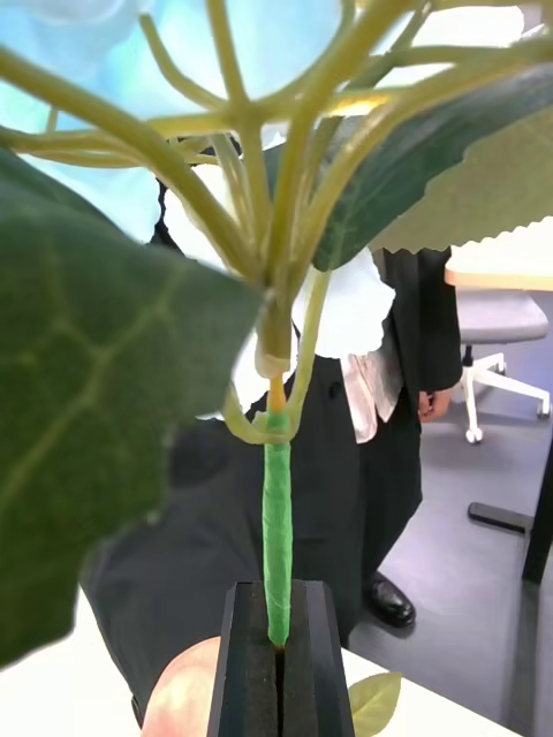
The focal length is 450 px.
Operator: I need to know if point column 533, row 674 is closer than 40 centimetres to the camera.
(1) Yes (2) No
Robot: (2) No
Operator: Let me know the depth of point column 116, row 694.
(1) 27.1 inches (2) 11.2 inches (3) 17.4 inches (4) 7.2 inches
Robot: (3) 17.4 inches
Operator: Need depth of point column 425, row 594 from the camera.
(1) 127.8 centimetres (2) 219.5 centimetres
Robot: (1) 127.8 centimetres
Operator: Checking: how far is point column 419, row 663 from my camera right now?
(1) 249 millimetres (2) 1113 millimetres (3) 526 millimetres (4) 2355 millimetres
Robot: (2) 1113 millimetres
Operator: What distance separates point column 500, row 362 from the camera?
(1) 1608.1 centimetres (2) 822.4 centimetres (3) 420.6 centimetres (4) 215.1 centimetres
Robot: (4) 215.1 centimetres
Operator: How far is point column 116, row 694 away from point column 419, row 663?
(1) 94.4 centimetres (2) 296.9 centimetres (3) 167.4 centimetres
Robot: (1) 94.4 centimetres
